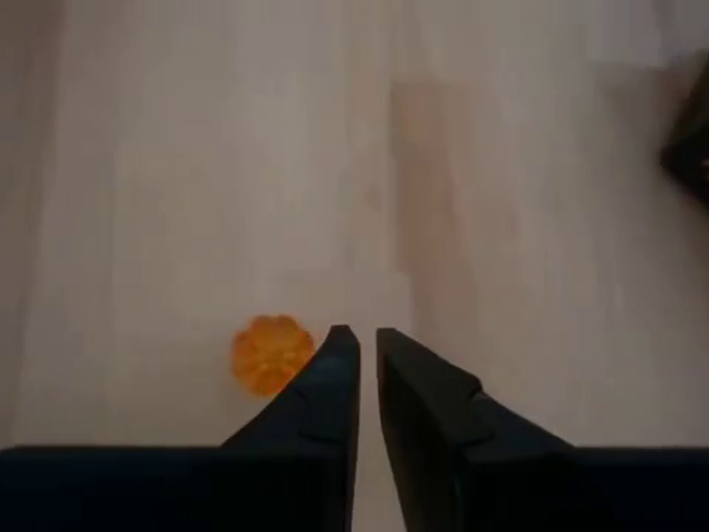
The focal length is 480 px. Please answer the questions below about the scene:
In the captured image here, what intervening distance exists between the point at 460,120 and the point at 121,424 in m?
0.154

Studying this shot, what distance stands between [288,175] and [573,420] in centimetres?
12.9

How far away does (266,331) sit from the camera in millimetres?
141

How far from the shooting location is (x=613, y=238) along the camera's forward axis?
19.1 cm

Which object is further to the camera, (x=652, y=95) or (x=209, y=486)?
(x=652, y=95)

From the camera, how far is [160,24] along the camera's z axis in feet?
0.522

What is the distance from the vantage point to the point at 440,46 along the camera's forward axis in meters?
0.190

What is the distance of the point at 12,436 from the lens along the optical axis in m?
0.120

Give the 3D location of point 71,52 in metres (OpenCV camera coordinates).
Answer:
(-0.090, -0.068, 0.148)

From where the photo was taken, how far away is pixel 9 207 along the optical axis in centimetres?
13.2

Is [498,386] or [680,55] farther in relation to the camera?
[680,55]

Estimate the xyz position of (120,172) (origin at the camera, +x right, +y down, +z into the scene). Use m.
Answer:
(-0.072, -0.029, 0.144)

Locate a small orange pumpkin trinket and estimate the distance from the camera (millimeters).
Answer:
[269, 355], 137 millimeters

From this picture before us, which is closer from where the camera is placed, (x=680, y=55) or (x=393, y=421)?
(x=393, y=421)

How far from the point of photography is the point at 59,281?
0.432ft

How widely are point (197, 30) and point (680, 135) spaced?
190mm

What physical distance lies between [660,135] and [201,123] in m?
0.192

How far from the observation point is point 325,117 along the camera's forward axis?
0.168 m
